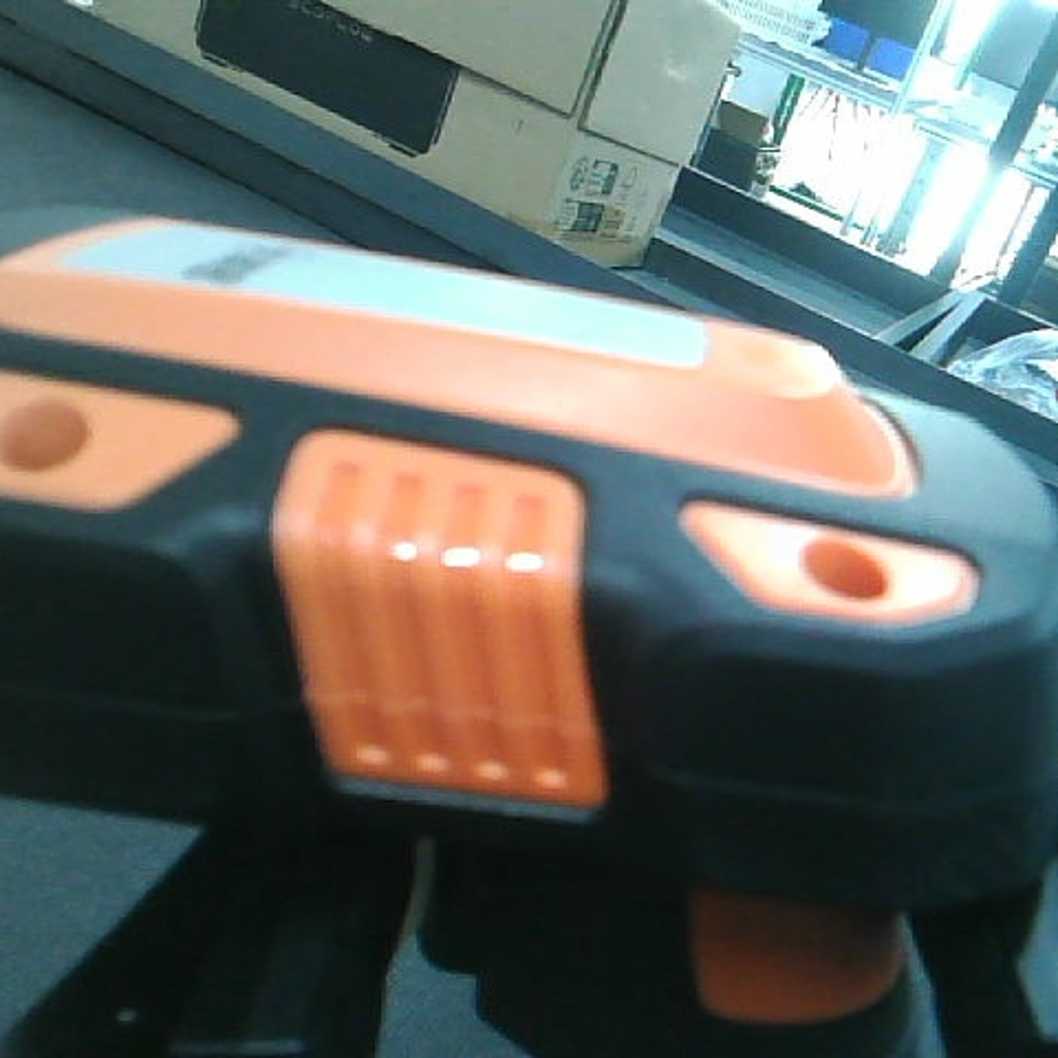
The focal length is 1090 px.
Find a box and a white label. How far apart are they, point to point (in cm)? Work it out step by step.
Box: pixel (558, 111), depth ≈ 83.0 cm
White label: pixel (314, 274), depth ≈ 9.1 cm
Offset in the image plane ≈ 27.7 cm
Depth offset = 83.0 − 9.1 = 73.9 cm
Distance = √(offset in the image plane² + depth offset²) = √(27.7² + 73.9²) = 78.9 cm
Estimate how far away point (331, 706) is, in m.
0.070
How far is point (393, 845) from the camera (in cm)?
9.5
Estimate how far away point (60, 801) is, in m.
0.075
